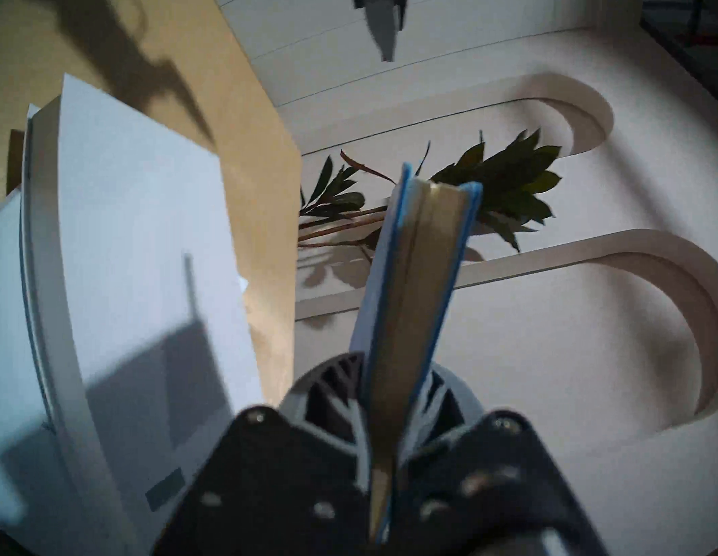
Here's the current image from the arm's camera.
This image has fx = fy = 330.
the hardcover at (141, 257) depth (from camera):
0.7 ft
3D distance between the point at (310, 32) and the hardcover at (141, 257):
7.9 ft
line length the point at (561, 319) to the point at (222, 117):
4.7 ft
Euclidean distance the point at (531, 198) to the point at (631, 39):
6.8 ft
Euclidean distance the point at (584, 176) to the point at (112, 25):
5.8 ft
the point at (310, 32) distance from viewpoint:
6.5 ft
